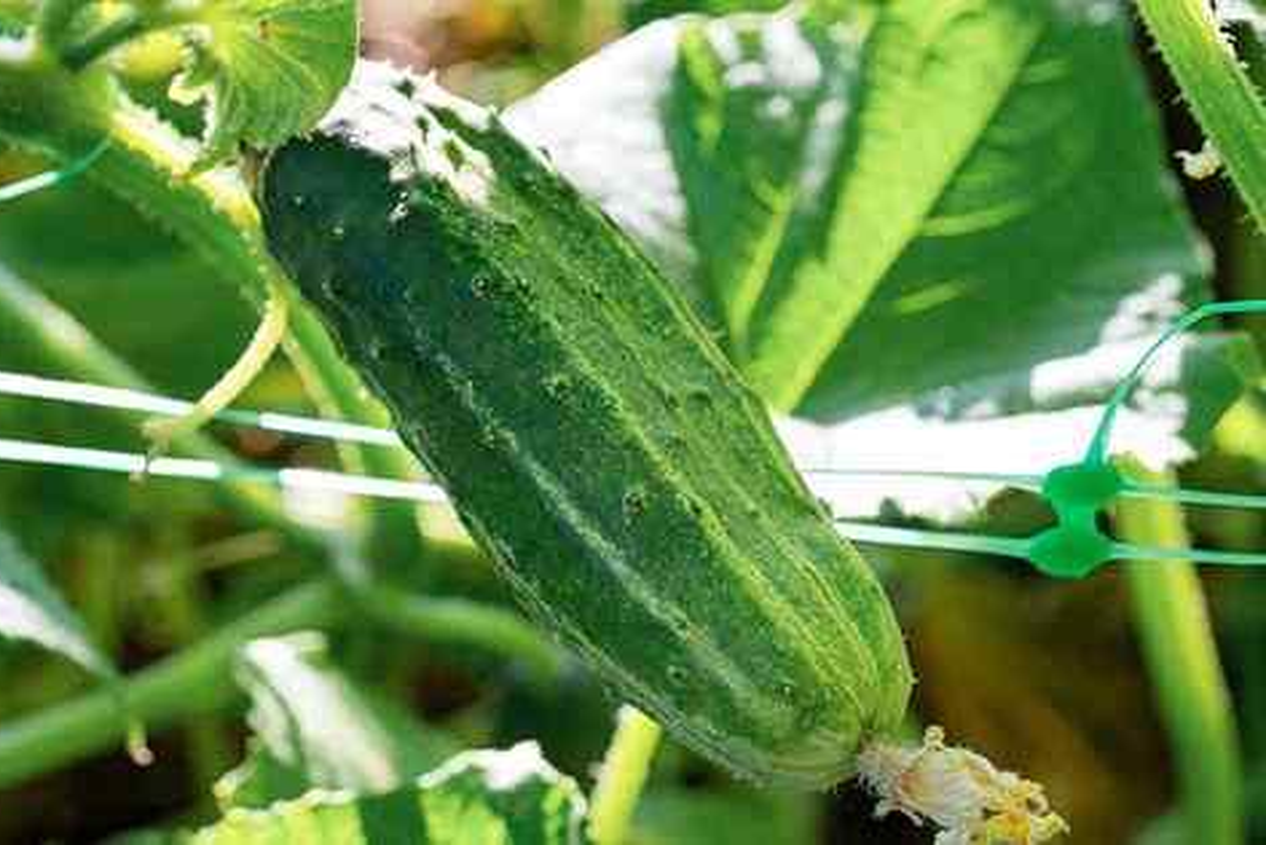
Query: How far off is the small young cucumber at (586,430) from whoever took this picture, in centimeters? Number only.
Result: 46.3
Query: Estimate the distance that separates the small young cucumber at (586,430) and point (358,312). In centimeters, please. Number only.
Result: 3.5
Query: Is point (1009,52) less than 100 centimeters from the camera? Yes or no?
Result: Yes.
